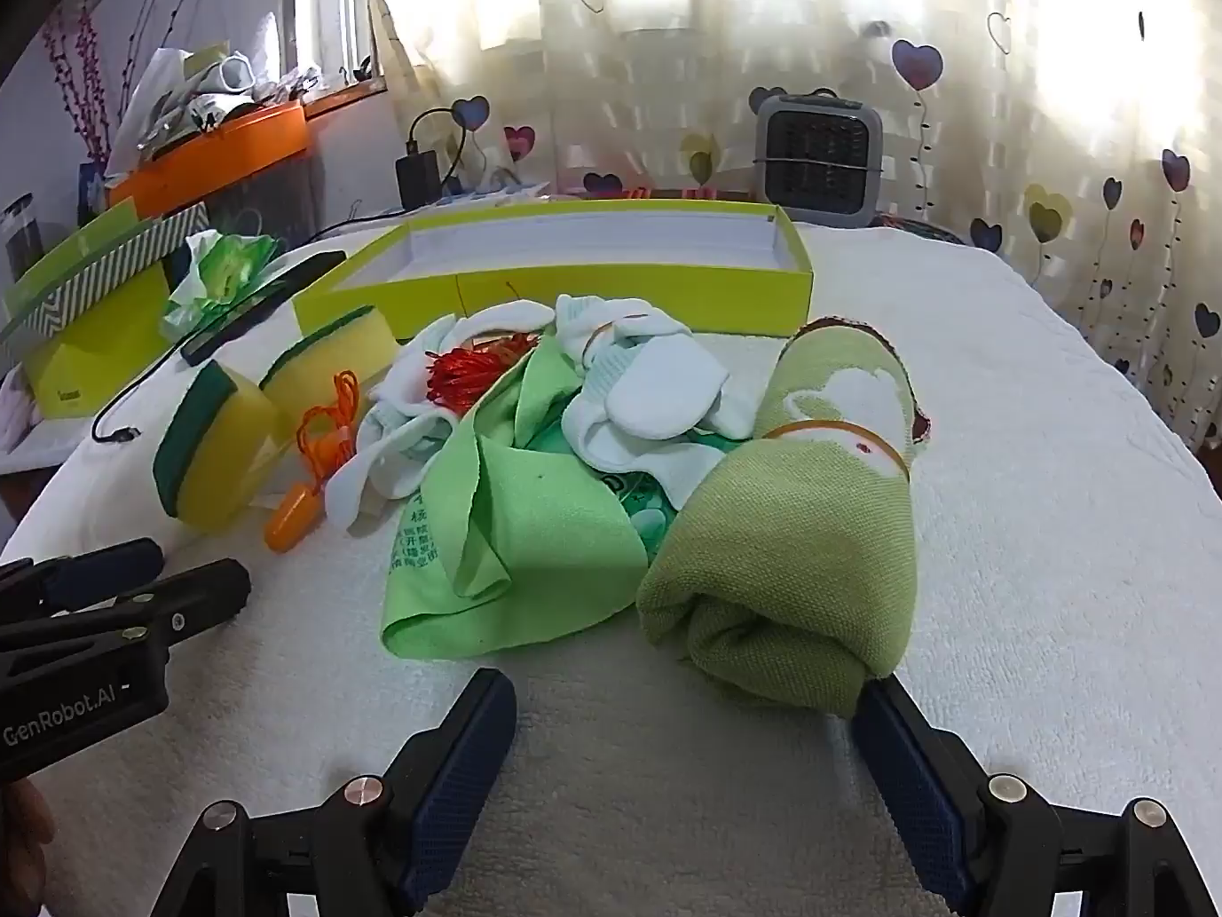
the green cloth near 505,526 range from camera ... 128 mm
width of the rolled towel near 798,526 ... 50 mm
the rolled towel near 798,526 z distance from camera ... 103 mm
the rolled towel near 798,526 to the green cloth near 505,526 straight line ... 70 mm
